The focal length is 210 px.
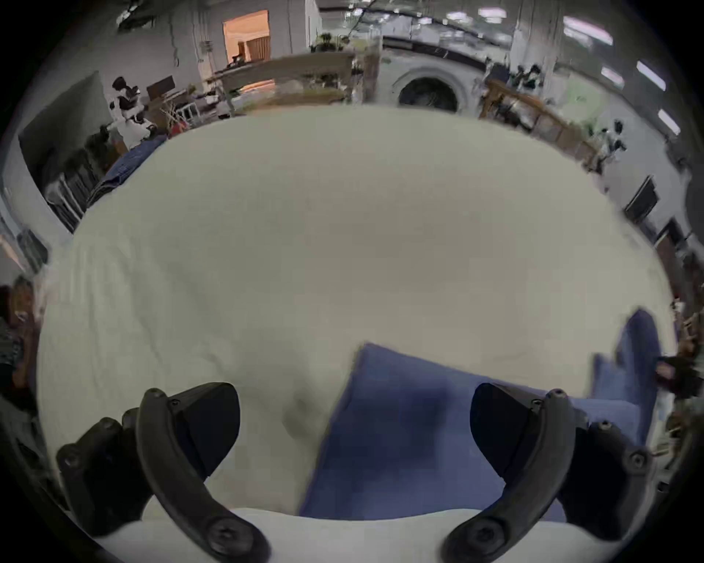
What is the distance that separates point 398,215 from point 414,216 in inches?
0.69

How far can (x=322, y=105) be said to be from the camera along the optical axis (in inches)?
16.84

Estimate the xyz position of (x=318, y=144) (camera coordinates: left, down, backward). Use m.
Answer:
(0.055, -0.219, -0.284)

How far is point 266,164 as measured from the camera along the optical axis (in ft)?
0.82

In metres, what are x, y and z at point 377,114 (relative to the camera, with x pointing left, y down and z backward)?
(-0.059, -0.393, -0.387)

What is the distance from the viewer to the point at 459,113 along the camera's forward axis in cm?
83.2

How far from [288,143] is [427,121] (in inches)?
13.79

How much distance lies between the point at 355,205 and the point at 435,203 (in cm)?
9.4

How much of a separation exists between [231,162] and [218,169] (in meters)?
0.02

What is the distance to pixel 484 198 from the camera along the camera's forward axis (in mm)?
235

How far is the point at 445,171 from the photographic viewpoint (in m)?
0.26

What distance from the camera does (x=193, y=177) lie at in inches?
9.53

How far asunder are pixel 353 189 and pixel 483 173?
0.764 ft

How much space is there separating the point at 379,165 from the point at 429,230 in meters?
0.12

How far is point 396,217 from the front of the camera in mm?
211

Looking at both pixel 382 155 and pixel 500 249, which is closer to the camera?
pixel 500 249

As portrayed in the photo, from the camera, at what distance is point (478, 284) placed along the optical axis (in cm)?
18.6

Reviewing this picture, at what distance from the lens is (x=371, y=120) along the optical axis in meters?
0.36

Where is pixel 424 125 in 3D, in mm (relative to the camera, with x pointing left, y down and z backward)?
(-166, -360, -373)

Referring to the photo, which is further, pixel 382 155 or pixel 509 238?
pixel 382 155
